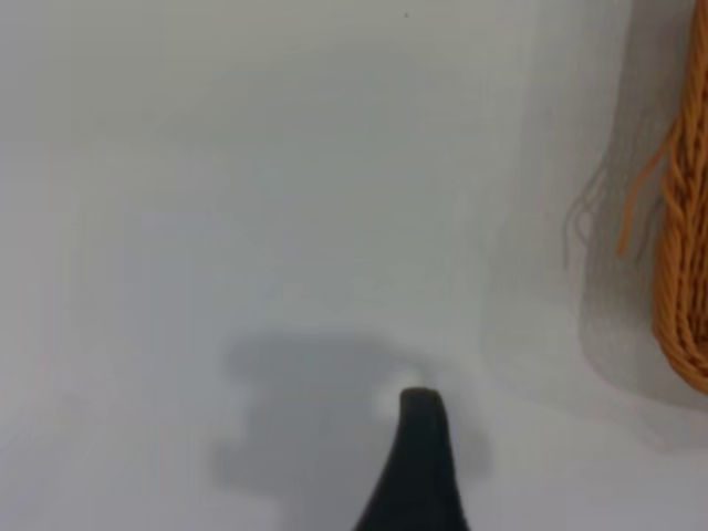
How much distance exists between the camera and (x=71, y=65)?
0.453 metres

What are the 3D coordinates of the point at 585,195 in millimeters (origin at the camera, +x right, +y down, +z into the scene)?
(141, -50, 430)

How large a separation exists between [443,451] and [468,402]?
31.5 cm

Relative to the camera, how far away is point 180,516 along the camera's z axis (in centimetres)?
40.6

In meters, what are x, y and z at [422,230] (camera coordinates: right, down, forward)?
(0.038, -0.027, 0.429)

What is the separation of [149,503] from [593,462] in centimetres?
26.4

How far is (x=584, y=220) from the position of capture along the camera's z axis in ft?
1.402

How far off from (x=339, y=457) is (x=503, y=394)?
0.107 metres

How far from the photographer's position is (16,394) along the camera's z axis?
42.0cm

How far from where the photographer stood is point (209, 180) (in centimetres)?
43.8

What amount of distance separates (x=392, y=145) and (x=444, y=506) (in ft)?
1.205

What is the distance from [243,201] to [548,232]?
0.194 metres

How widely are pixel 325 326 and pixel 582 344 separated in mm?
157

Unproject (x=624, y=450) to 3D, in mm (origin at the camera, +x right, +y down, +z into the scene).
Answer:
(155, 105, 405)

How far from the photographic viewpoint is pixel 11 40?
0.457 m

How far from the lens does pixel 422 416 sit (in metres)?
0.114

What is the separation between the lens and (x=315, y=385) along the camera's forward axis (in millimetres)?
416

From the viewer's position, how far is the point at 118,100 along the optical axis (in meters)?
0.448
